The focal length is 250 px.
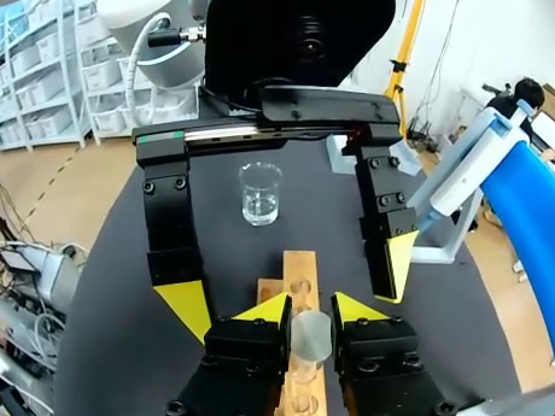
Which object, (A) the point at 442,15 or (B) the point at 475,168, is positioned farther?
(A) the point at 442,15

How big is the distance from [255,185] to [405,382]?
1.183 ft

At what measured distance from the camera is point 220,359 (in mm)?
74

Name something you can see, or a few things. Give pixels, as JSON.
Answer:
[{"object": "clear test tube", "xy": [310, 338]}]

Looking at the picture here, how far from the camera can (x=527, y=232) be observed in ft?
0.42

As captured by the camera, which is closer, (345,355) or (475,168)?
(345,355)

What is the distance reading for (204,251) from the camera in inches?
14.83

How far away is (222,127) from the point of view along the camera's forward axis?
11.1 centimetres

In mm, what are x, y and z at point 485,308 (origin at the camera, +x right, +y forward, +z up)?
(339, 294, -173)

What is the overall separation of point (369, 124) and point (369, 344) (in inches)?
3.97

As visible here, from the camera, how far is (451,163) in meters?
0.24

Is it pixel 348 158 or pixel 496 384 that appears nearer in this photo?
pixel 496 384

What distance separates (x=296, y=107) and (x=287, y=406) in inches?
8.56

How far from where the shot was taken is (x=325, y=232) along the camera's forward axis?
413 mm

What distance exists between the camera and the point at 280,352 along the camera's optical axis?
7.6cm

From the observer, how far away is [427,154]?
2.16 m

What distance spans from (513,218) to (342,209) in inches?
12.50

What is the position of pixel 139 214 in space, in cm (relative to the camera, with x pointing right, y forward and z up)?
(-25.5, 42.0, -1.2)
